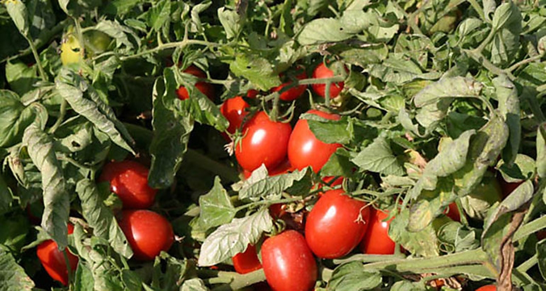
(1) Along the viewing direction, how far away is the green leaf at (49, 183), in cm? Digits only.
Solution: 87.2
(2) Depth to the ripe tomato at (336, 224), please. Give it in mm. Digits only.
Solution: 910
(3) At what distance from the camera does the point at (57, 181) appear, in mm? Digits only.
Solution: 876
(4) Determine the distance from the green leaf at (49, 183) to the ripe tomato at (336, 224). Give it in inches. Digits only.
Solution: 9.5
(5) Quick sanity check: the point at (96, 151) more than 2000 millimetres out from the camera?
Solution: nope
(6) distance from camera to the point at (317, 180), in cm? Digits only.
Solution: 93.0
